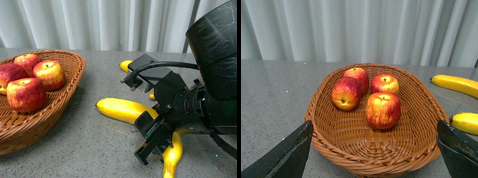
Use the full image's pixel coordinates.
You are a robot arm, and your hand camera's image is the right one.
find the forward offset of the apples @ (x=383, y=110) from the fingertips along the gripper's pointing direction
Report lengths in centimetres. 12.8 centimetres
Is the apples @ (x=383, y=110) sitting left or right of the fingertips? Right
